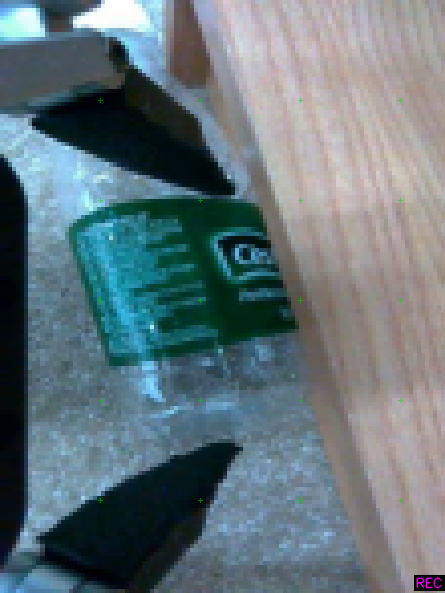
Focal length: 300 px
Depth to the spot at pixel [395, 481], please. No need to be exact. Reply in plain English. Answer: Around 3in.
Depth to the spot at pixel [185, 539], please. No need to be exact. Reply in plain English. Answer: 3in from the camera.
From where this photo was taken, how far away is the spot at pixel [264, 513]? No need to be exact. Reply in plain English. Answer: Close to 6in.
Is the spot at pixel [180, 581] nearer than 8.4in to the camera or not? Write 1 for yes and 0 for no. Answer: 1
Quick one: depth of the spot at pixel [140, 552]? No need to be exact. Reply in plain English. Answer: Maybe 3in.
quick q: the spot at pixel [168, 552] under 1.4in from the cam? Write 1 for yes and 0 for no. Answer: 0
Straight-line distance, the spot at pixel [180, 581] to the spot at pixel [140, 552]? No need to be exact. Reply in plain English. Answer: Estimated: 4in.
